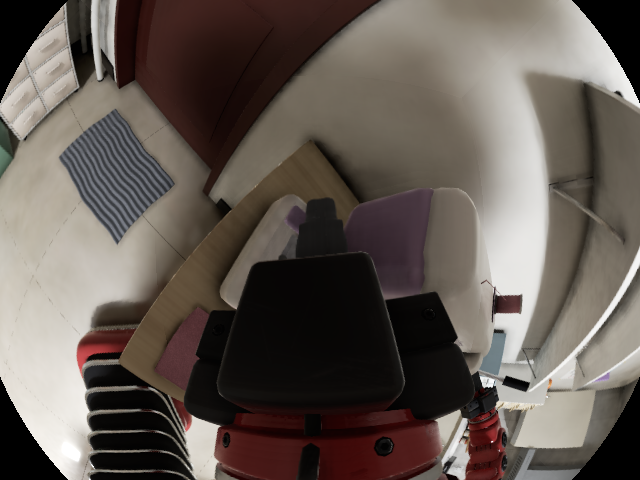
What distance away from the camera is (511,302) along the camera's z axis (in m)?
0.184

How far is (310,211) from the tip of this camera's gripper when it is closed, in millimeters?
24

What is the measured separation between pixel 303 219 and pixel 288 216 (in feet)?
0.049

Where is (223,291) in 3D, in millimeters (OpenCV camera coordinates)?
(-116, 62, 229)

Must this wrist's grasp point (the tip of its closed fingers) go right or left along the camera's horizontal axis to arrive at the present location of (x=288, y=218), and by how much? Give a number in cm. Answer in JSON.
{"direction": "left", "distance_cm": 2.8}

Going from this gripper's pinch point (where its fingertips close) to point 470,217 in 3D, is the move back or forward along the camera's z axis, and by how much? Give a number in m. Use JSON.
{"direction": "back", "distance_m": 0.048}

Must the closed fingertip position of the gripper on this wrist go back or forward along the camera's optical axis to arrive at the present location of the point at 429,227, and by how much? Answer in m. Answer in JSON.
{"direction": "back", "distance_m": 0.040}

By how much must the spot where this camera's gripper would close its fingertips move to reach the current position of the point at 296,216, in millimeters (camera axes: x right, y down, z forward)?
(-22, 5, 17)

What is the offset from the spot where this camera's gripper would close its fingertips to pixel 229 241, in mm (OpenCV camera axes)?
(-128, 28, 108)

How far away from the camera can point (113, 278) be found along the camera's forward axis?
0.591 m

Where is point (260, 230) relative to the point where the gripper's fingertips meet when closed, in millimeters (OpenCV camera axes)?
(-77, 14, 94)

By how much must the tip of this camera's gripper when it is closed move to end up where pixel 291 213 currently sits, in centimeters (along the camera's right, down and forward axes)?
(-2.6, 0.3, 1.5)

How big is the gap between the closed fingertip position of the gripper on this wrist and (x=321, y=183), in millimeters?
241

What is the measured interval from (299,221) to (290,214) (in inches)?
0.41

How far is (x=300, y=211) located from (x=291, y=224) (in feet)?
0.050

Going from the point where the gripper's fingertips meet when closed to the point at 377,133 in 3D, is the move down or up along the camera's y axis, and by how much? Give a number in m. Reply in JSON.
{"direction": "up", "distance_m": 0.159}

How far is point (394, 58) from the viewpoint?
0.206m

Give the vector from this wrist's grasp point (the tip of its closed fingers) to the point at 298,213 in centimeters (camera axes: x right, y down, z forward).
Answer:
(-2.0, 0.2, 1.8)

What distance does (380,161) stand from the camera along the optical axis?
36.4cm

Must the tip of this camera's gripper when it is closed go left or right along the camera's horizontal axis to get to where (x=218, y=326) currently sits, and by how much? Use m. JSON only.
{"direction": "left", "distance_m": 0.035}
